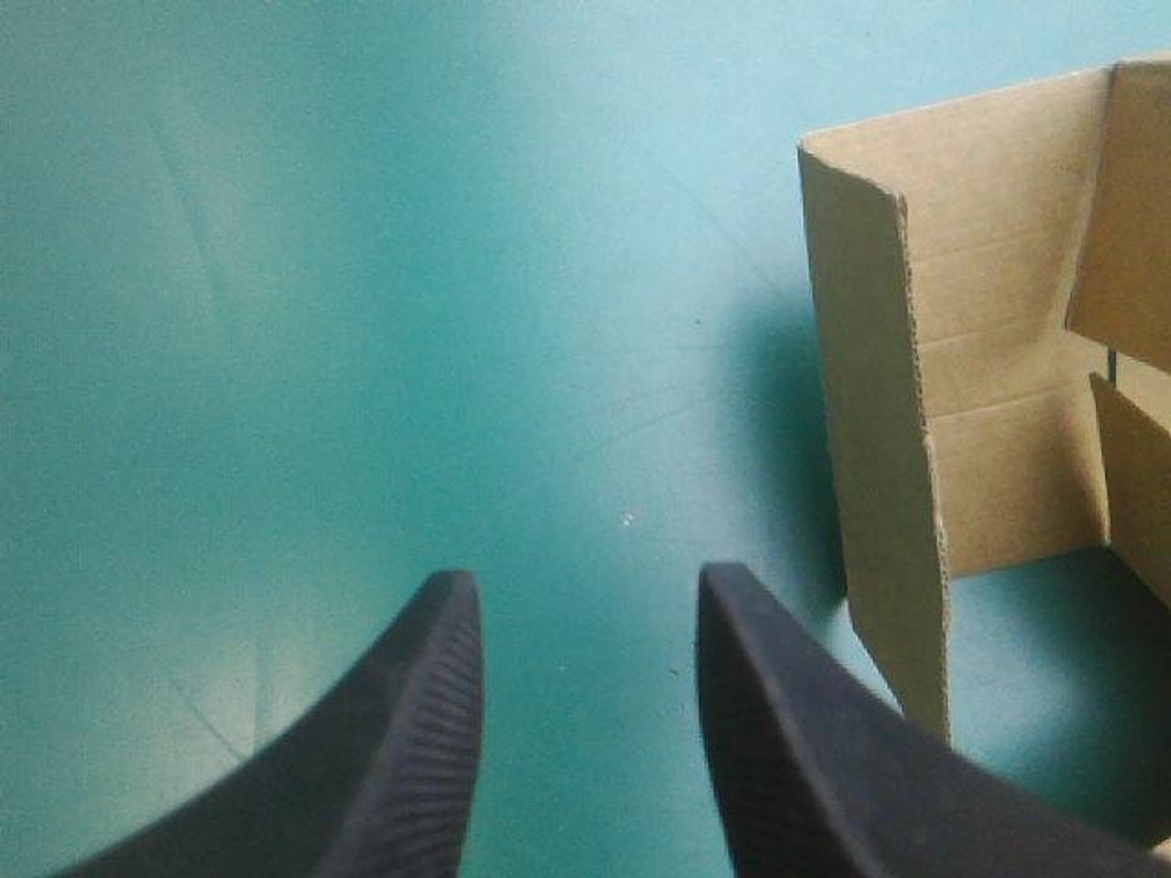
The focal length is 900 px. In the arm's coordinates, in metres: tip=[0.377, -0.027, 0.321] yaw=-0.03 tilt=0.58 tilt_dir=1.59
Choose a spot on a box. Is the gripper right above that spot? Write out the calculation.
Box: at (990, 229)
Where the gripper would land: (606, 604)
Offset right in the image ~ 0.131 m
Offset up in the image ~ 0.119 m
Image right, in the arm's axes = (cos(yaw), sin(yaw)) = (cos(-0.03), sin(-0.03)) = (1.000, -0.030)
Image up, in the arm's axes = (-sin(yaw), cos(yaw)) = (0.030, 1.000)
Move = offset right * image right + offset up * image up = 0.131 * (1.000, -0.030) + 0.119 * (0.030, 1.000) = (0.135, 0.115) m
New position = tip + move = (0.377, -0.027) + (0.135, 0.115) = (0.512, 0.088) m
Length of the move = sqrt(0.135**2 + 0.115**2) = 0.177 m
Lined up (within 0.02 m)? 0.177 >= 0.02, so no
